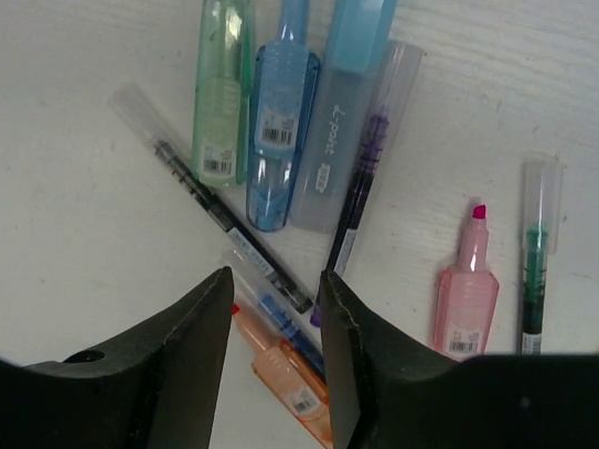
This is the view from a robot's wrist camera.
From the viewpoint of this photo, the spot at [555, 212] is 7.6 in away.
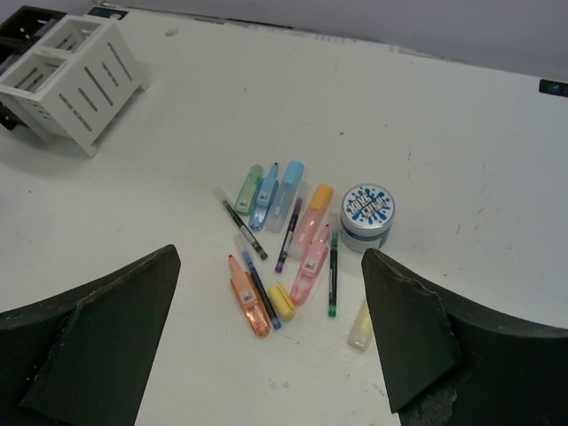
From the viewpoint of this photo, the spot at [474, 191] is 19.0 in away.
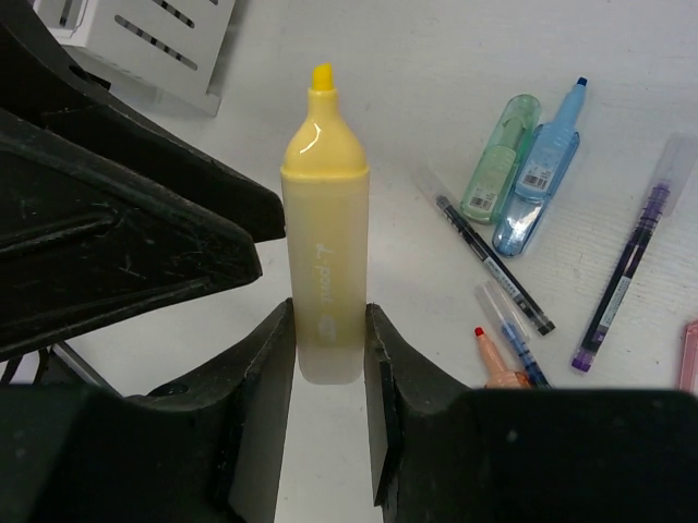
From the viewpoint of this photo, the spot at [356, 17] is 14.0 in away.
